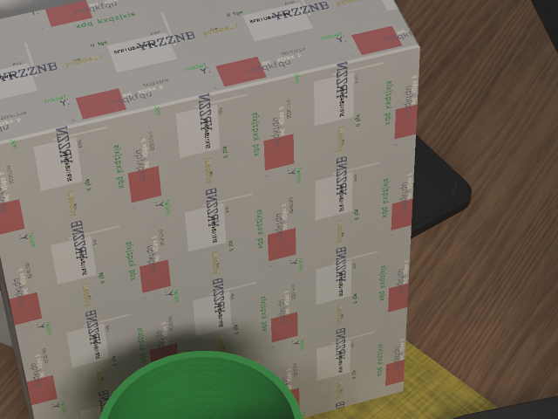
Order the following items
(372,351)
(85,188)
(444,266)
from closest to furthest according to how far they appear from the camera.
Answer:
(85,188)
(372,351)
(444,266)

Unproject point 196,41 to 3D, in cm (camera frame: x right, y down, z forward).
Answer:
(-3.0, -6.2, 64.2)

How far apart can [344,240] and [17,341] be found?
13.8cm

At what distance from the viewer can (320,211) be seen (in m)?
0.69

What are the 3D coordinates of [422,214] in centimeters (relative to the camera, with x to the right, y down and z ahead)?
(7.0, 0.2, 85.5)

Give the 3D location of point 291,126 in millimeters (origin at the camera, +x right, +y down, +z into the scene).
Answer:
(5, -31, 647)

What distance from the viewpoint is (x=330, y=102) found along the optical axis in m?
0.64

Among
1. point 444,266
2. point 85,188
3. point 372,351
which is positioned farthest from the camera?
point 444,266

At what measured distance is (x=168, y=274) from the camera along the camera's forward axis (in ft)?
2.25

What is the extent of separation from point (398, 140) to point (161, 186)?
0.307 feet

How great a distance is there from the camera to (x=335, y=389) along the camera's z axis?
77.3cm

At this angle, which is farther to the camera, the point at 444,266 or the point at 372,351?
the point at 444,266

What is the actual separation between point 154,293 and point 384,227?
96 millimetres

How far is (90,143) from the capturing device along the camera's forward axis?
621 mm

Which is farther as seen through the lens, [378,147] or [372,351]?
[372,351]

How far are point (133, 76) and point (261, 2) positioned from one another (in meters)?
0.06

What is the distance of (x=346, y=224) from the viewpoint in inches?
27.40

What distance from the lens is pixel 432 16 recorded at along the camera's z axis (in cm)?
96.7

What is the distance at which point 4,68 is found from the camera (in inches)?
24.95

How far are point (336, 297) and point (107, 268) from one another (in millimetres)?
106

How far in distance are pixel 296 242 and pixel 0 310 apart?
0.564 feet

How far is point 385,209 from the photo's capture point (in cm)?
69.6

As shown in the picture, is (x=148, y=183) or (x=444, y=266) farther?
(x=444, y=266)
